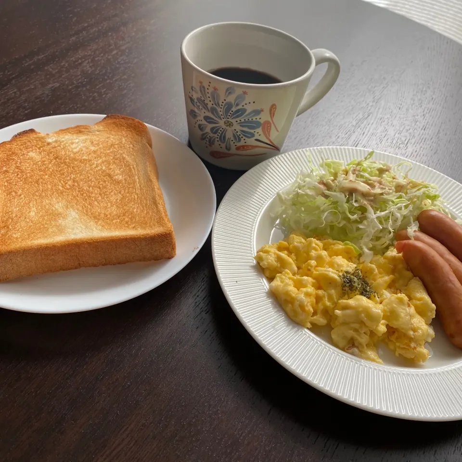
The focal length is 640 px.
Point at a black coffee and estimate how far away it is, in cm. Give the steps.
Location: (245, 76)
Edge pixels: (209, 71), (281, 81)
Size in pixels = √((281 - 209)² + (81 - 71)²) = 73 px
Physical size ≈ 5.5 cm
Depth = focal length · physical size / size in pixels = 640 · 5.5 / 73 = 48.2 cm
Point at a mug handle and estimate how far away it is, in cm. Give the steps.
Location: (324, 80)
Edge pixels: (299, 115), (332, 52)
Size in pixels = √((332 - 299)² + (115 - 52)²) = 71 px
Physical size ≈ 5.3 cm
Depth = focal length · physical size / size in pixels = 640 · 5.3 / 71 = 47.8 cm
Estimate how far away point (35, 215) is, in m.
0.422
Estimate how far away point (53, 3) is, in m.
0.628
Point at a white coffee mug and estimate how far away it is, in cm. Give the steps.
Location: (244, 105)
Edge pixels: (191, 144), (299, 41)
Size in pixels = √((299 - 191)² + (144 - 41)²) = 149 px
Physical size ≈ 11.0 cm
Depth = focal length · physical size / size in pixels = 640 · 11.0 / 149 = 47.2 cm
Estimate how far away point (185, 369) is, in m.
0.378
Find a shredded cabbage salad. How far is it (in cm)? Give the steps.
Location: (357, 203)
Edge pixels: (279, 204), (443, 201)
Size in pixels = √((443 - 279)² + (204 - 201)²) = 164 px
Physical size ≈ 11.9 cm
Depth = focal length · physical size / size in pixels = 640 · 11.9 / 164 = 46.4 cm
